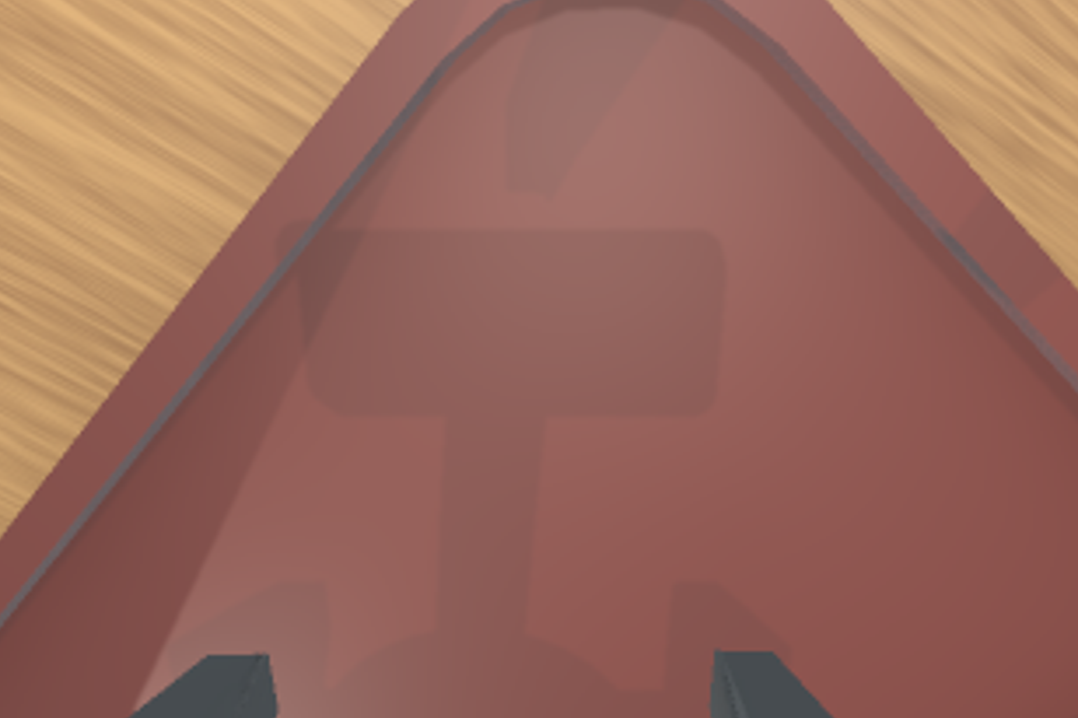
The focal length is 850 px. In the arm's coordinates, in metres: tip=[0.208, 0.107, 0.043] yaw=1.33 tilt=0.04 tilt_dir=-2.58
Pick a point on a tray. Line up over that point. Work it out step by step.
Tray: pixel (568, 527)
Where the gripper would land: (515, 541)
Error right in the image ≈ 0.010 m
Error up in the image ≈ 0.004 m
Image right, in the arm's axes = (cos(yaw), sin(yaw)) = (cos(1.33), sin(1.33)) = (0.238, 0.971)
Image up, in the arm's axes = (-sin(yaw), cos(yaw)) = (-0.971, 0.238)
Move = error right · image right + error up · image up = 0.010 · (0.238, 0.971) + 0.004 · (-0.971, 0.238) = (-0.002, 0.011) m
New position = tip + move = (0.208, 0.107) + (-0.002, 0.011) = (0.206, 0.118) m
Distance to move = √((-0.002)² + 0.011²) = 0.011 m
Lined up before moving (within 0.02 m)? 0.011 < 0.02, so yes
